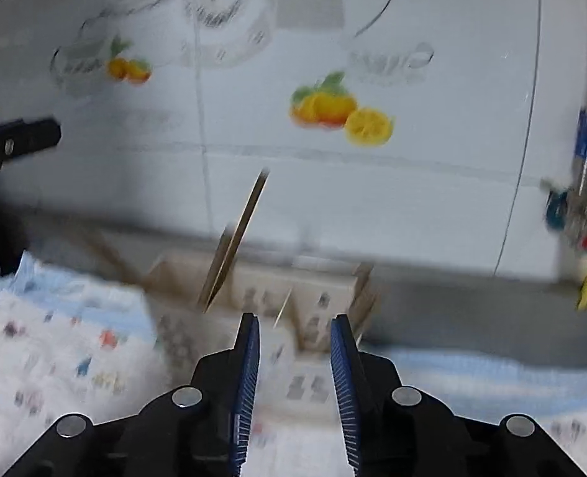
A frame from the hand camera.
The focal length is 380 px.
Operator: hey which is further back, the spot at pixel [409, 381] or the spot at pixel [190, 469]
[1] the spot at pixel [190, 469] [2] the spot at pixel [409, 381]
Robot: 2
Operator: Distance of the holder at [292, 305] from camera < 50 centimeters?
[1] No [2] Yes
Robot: 2
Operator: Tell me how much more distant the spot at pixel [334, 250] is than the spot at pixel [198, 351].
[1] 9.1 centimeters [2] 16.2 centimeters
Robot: 1
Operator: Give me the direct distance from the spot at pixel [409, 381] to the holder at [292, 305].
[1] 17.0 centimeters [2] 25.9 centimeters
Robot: 1
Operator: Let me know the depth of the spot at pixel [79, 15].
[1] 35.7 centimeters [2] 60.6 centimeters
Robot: 1
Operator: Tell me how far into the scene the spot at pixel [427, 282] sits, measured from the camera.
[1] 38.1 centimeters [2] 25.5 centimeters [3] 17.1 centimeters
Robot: 1
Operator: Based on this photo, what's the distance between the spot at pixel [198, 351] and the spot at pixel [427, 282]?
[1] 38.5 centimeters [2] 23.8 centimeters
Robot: 2
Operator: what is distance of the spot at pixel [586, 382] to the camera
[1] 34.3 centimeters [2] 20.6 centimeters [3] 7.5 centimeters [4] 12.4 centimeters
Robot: 1
